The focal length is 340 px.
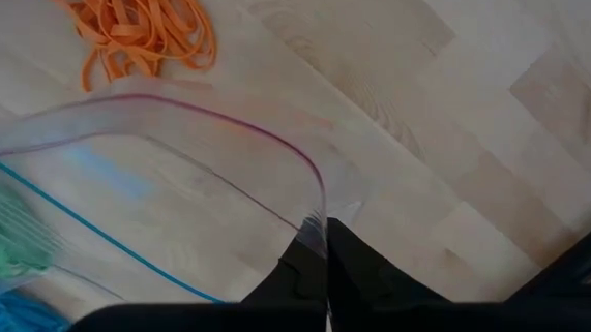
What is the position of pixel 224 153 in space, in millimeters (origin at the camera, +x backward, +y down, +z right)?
(-273, -10, -58)

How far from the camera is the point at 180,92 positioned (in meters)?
0.257

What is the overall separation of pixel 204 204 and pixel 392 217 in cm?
16.6

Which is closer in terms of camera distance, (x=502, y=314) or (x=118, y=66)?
(x=502, y=314)

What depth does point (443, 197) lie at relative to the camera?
0.962ft

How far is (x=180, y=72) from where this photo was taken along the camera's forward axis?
0.253 metres

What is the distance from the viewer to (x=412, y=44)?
0.828 feet

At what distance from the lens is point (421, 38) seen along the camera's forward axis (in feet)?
0.825

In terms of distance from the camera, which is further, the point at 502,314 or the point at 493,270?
the point at 493,270

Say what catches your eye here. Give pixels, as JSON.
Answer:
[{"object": "clear zip bag", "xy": [171, 182]}]

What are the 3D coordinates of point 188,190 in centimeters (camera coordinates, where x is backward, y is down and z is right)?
(-28.3, 2.1, -9.0)

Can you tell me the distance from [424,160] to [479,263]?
124 mm

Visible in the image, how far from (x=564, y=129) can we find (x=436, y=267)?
16.1cm

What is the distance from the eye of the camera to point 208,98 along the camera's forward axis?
25.9 cm

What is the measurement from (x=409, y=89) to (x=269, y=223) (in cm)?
16.1

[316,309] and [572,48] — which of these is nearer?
[316,309]

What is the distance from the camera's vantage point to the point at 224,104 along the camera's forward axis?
0.857ft

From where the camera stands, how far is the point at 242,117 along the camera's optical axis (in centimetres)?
26.5
